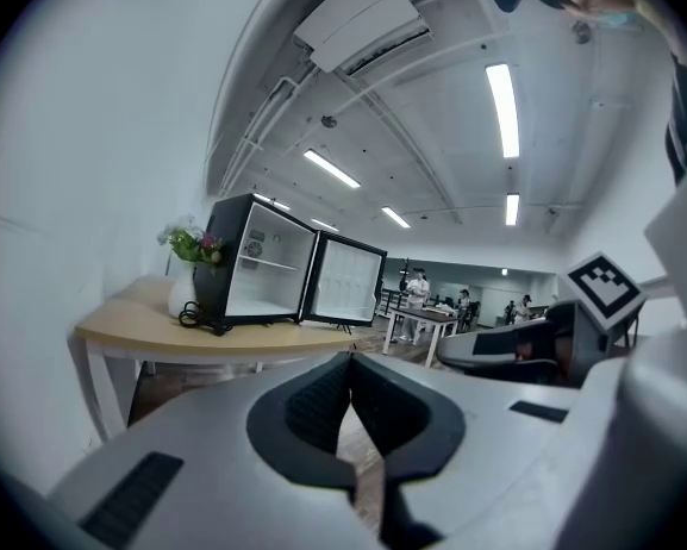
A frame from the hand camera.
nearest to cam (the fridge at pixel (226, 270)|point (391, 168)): the fridge at pixel (226, 270)
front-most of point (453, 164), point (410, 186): point (453, 164)
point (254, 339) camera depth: 0.57m
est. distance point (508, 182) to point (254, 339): 4.48m
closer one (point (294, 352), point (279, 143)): point (294, 352)
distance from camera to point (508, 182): 2.44m
